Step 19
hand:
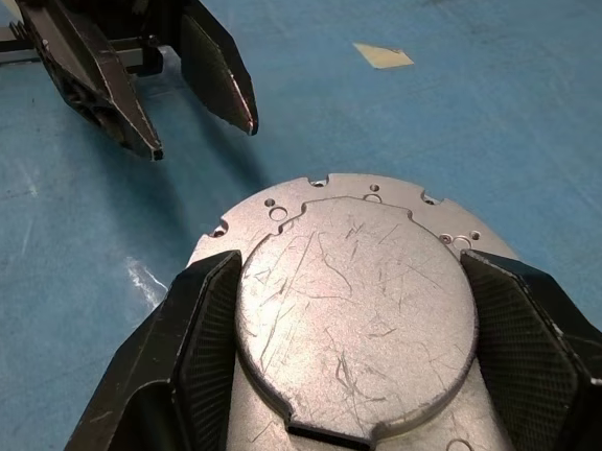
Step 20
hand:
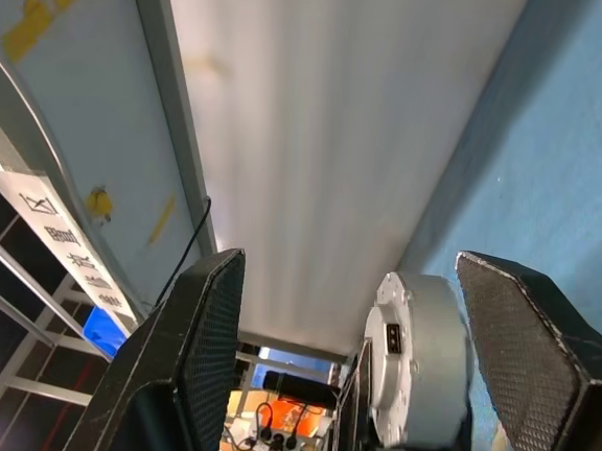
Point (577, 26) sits 0.304 m from the camera.
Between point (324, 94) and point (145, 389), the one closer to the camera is point (145, 389).
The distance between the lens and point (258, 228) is 0.886 m.
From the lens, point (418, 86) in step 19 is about 0.225 m away.
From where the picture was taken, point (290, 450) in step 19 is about 0.075 m away.
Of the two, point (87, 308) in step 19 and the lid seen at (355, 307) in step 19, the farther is point (87, 308) in step 19.
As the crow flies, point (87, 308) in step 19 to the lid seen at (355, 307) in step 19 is 0.101 m.
